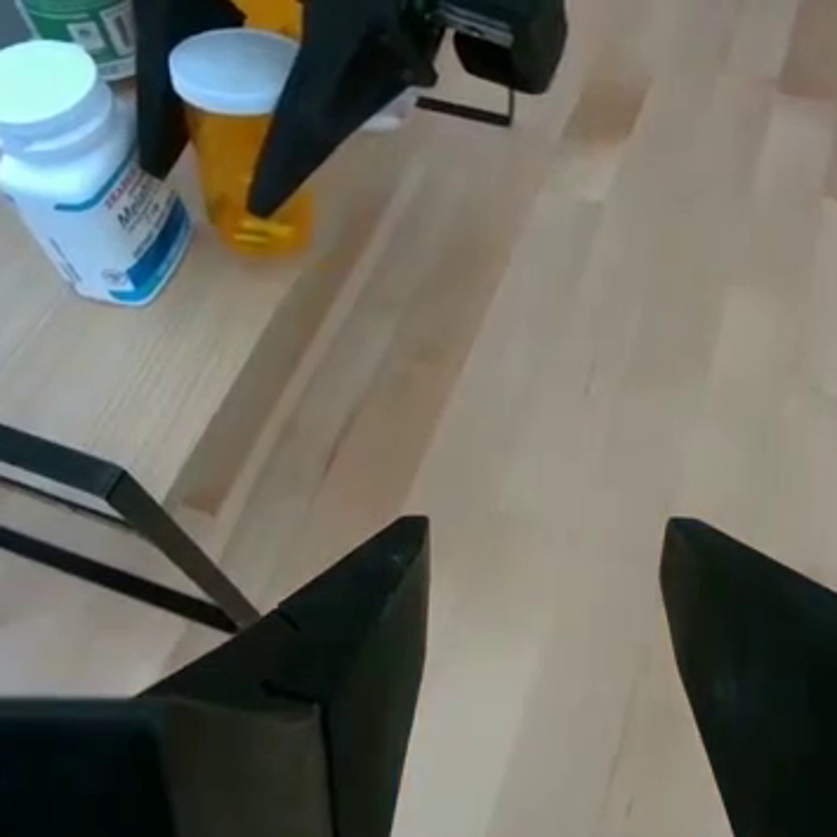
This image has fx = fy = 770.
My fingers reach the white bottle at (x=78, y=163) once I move 142 millimeters left, 54 millimeters up and 170 millimeters forward.
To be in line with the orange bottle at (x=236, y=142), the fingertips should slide 92 millimeters left.
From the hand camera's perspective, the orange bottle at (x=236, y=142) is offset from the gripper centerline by 60 millimeters up.
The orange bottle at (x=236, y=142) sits 262 millimeters from the camera.
